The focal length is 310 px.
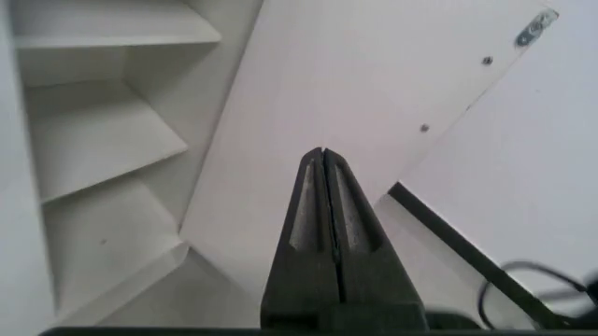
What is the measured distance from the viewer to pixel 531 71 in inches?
31.58

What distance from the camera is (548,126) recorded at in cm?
79.7

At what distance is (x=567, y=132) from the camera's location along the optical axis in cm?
76.5

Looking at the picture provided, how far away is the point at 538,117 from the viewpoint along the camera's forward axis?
804 mm

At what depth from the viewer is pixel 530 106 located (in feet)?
2.669

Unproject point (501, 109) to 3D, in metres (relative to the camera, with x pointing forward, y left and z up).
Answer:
(0.829, -0.554, 0.166)

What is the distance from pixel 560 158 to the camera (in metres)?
0.783

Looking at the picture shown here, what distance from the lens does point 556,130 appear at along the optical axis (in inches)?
30.96

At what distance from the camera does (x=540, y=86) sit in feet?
2.620

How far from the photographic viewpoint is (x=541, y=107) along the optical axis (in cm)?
80.3
